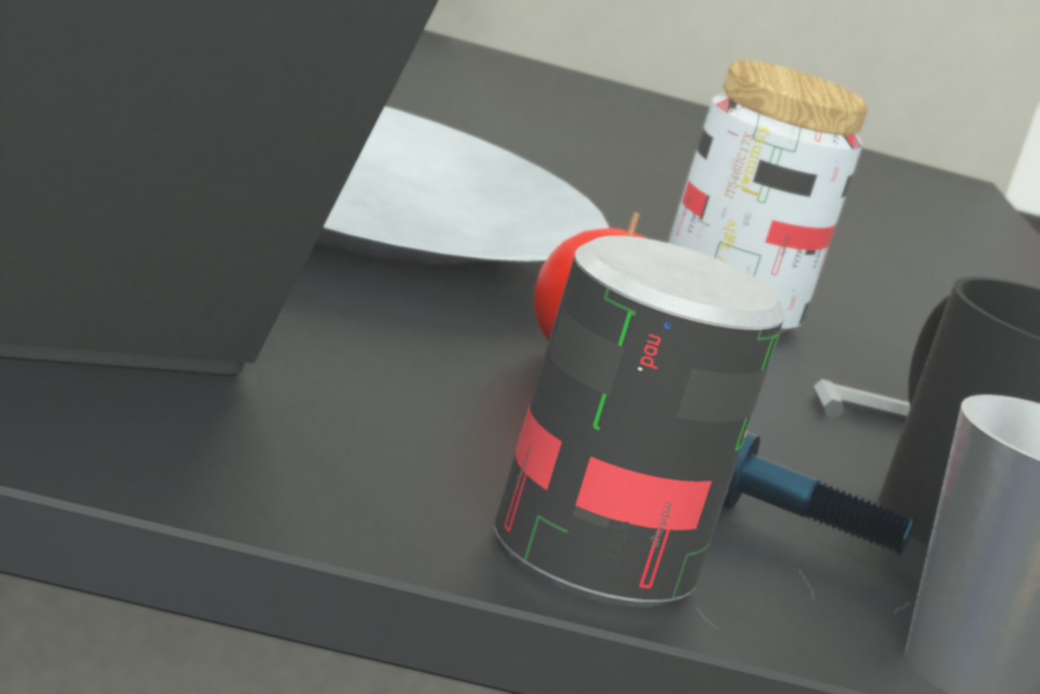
Can you see whether the bolt at x=815, y=500 or the can at x=637, y=420 is farther from the camera?

the bolt

Which is at less depth: the hex key at x=858, y=401 or the spot at pixel x=19, y=360?

the spot at pixel x=19, y=360

So how far away from us is the jar at x=772, y=178 in this picture? Roughly is fine.

1140 mm

